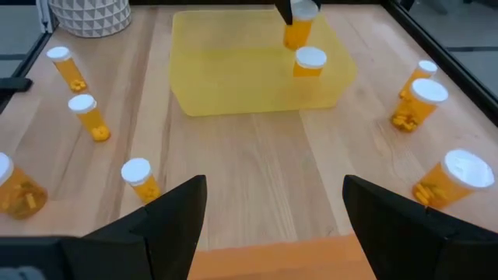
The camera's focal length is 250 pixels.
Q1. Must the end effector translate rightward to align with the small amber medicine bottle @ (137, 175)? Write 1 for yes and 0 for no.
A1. 0

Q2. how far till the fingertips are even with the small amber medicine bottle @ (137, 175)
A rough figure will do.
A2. 0.11m.

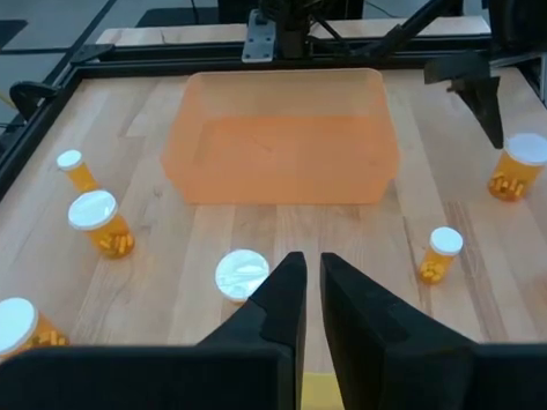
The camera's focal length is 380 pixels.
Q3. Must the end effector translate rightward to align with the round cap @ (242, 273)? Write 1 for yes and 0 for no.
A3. 0

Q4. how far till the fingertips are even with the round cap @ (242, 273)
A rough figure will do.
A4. 0.17m.

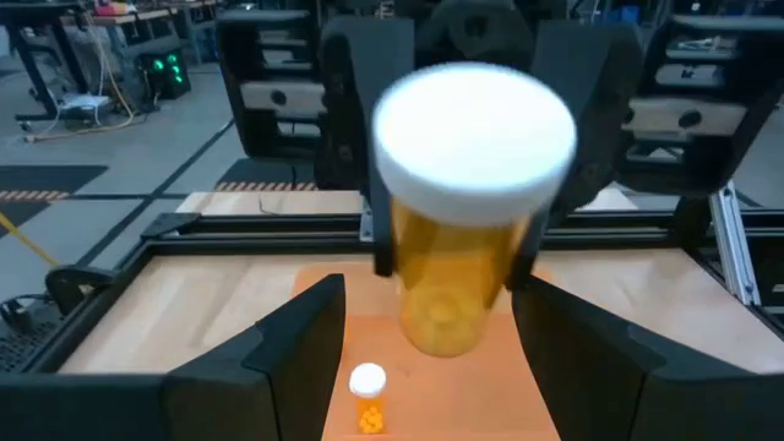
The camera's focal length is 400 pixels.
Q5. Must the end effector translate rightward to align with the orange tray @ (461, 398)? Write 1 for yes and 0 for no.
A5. 1

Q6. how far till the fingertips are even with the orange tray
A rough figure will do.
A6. 0.18m.

